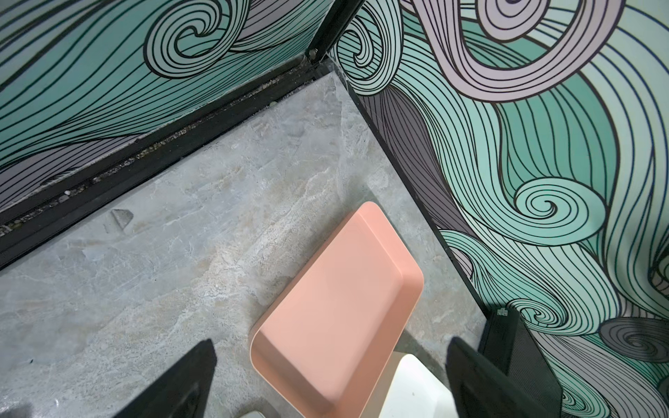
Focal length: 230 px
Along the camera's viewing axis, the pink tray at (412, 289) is 0.420 meters out.
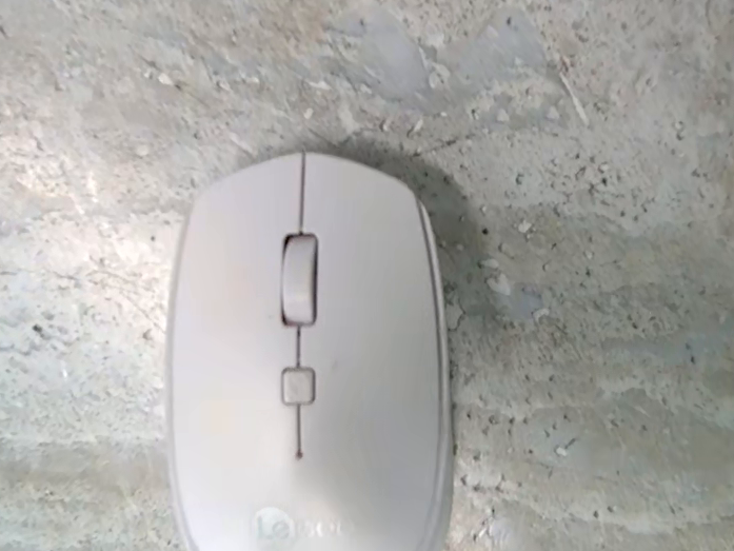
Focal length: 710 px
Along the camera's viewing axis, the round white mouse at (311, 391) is 0.142 meters out.
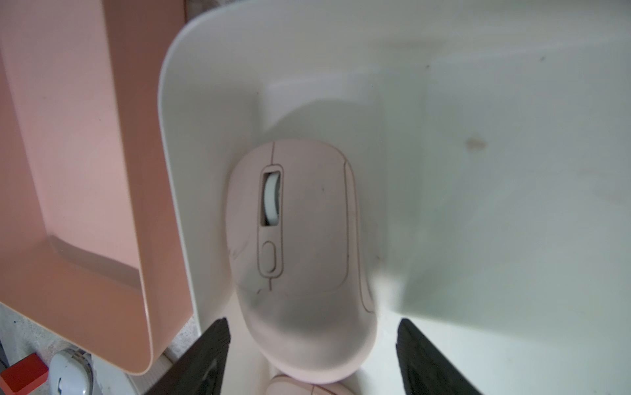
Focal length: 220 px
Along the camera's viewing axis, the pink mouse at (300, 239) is 0.081 meters out.
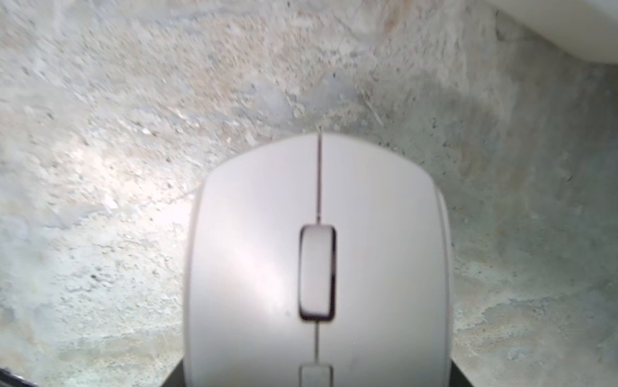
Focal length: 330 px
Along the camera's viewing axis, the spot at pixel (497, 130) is 0.139 meters out.
